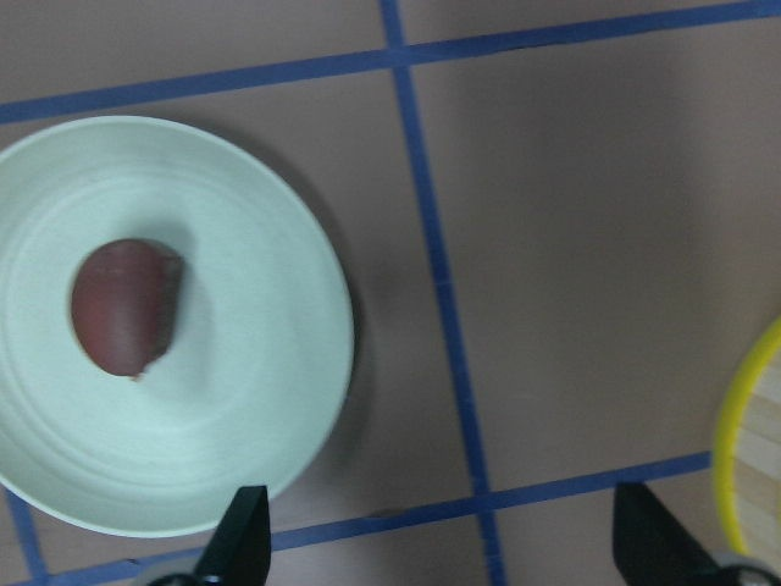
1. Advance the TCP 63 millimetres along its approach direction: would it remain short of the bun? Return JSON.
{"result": true}
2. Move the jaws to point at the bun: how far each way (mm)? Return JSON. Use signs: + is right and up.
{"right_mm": -133, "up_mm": 41}
